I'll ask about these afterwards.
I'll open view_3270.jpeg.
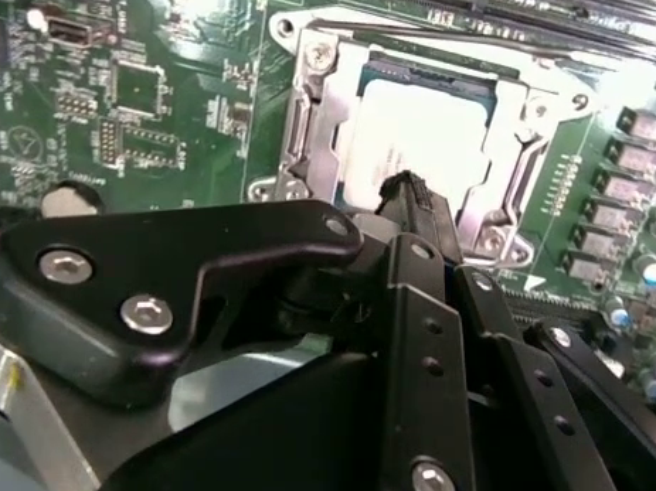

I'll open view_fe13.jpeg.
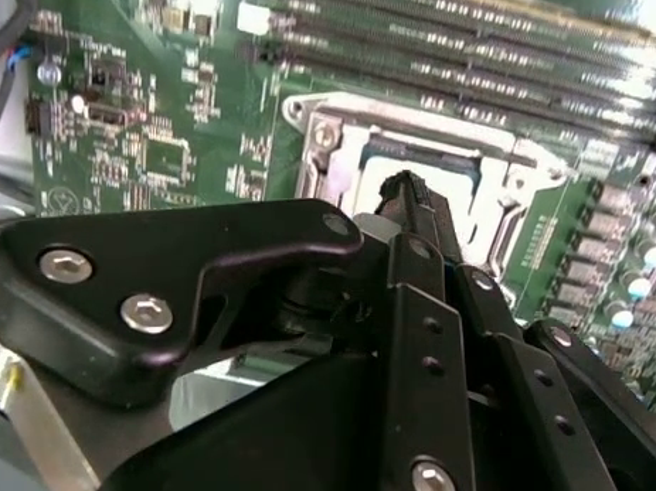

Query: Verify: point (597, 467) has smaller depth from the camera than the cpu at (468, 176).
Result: Yes
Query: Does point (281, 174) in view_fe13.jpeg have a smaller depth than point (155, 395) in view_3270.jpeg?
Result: No
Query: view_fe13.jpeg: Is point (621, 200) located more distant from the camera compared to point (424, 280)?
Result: Yes
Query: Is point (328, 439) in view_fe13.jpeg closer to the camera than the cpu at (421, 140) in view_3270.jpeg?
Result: Yes
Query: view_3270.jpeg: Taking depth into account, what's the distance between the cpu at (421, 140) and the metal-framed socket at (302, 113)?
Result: Roughly 4 centimeters
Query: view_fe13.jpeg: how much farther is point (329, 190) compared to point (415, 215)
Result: Roughly 6 centimeters
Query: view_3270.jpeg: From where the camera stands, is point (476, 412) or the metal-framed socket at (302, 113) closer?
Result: Point (476, 412)
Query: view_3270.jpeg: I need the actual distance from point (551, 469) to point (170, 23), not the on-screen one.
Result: Roughly 17 centimeters
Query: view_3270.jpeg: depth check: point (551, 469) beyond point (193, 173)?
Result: No
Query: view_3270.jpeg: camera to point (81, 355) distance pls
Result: Roughly 7 centimeters
